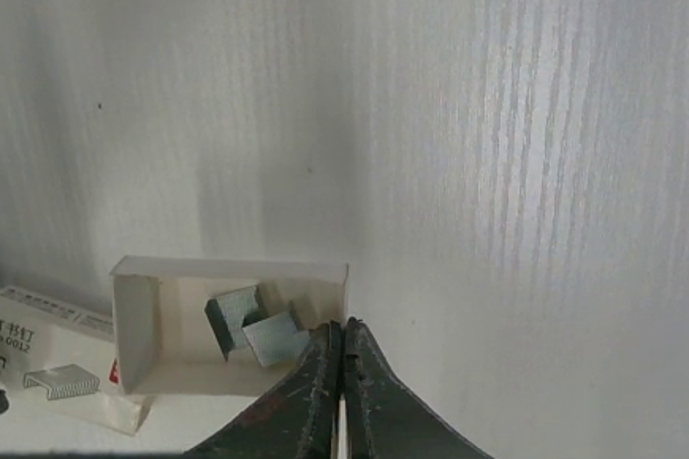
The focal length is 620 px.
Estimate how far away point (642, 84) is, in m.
0.166
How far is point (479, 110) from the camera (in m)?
0.170
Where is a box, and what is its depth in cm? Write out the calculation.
Pixel: (48, 348)
Endpoints: (50, 408), (78, 309)
Apparent size = √((78 - 50)² + (408 - 309)²) = 103 px
True size ≈ 3.3 cm
Distance = focal length × true size / apparent size = 620 × 3.3 / 103 = 19.9 cm
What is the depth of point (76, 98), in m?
0.173
